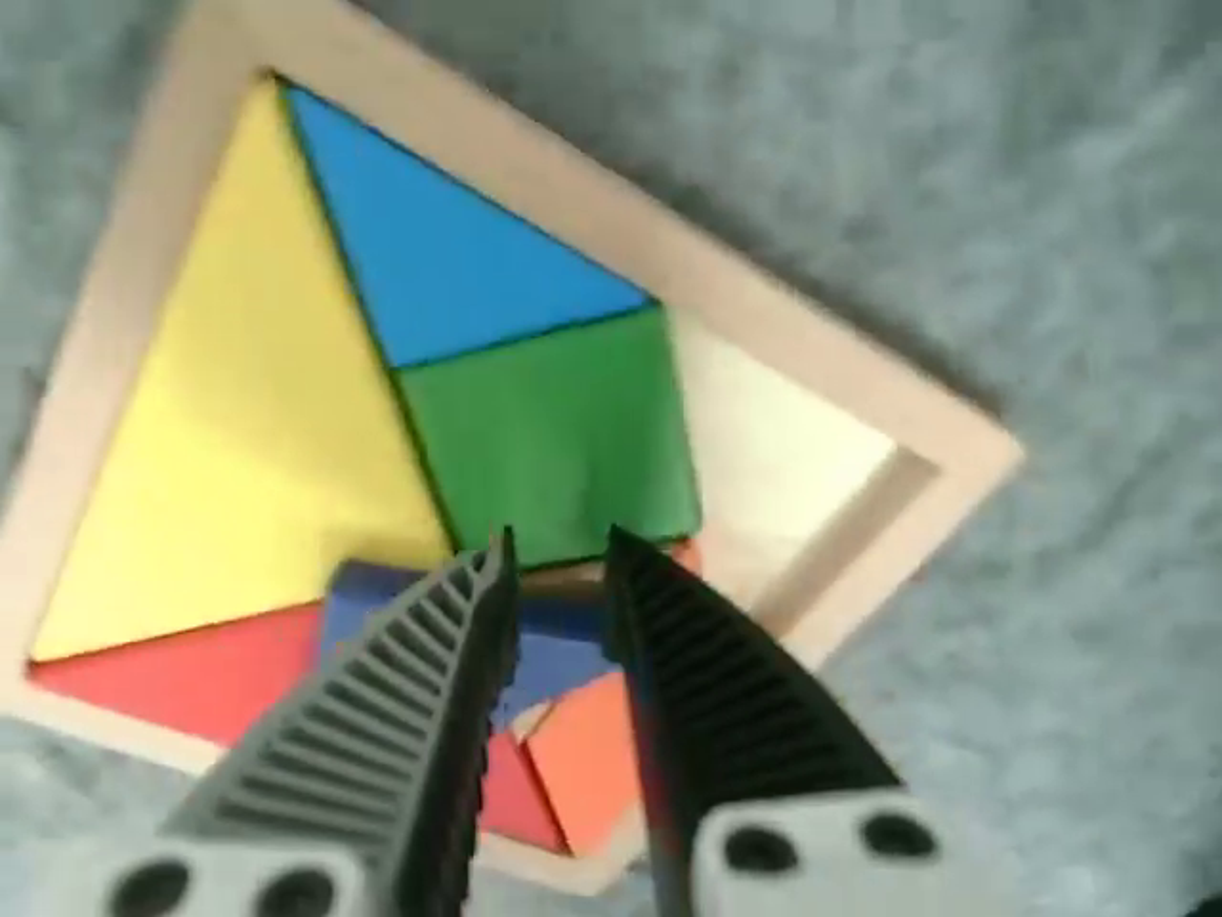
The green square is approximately 4 cm in width.
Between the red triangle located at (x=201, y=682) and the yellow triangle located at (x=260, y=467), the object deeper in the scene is the red triangle.
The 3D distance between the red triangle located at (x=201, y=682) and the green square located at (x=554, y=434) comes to 8 cm.
